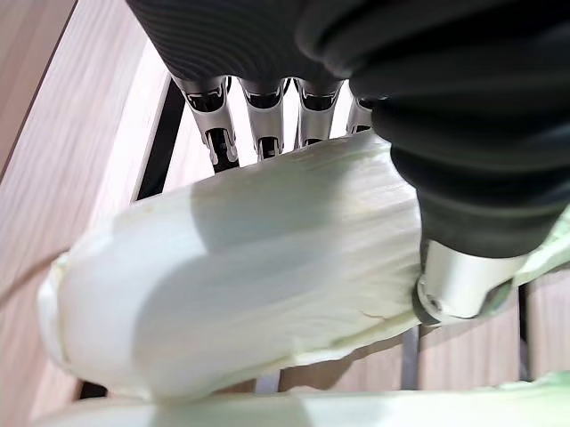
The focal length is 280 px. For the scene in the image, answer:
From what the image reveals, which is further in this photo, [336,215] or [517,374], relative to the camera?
[517,374]

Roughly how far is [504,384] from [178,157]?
20.7 cm

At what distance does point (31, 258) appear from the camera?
4.75 inches

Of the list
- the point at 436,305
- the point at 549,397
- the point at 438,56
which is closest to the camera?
the point at 438,56

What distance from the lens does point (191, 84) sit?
89mm

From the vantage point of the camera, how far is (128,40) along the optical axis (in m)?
0.152

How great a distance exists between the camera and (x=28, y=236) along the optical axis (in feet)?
0.397

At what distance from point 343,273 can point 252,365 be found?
0.051 meters

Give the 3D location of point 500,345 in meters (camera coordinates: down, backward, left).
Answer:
(0.062, -0.149, -0.112)

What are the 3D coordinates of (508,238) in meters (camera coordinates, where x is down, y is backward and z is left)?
(0.002, -0.065, -0.051)

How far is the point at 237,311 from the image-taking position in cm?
10.7

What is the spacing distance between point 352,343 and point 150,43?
18.6 cm

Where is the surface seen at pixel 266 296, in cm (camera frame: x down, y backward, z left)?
(2.6, -10.8, 0.9)

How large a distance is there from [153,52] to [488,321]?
23.3 cm

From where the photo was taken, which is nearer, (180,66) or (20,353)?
(180,66)

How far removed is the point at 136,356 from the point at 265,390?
57 mm

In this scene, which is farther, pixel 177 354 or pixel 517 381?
pixel 517 381

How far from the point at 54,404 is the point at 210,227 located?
96 mm

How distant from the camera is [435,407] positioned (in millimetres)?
133

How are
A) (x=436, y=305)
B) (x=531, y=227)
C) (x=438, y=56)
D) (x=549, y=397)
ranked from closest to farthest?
(x=438, y=56), (x=531, y=227), (x=436, y=305), (x=549, y=397)

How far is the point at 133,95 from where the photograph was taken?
0.147 metres

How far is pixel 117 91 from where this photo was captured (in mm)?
146

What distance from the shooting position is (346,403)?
12.7cm
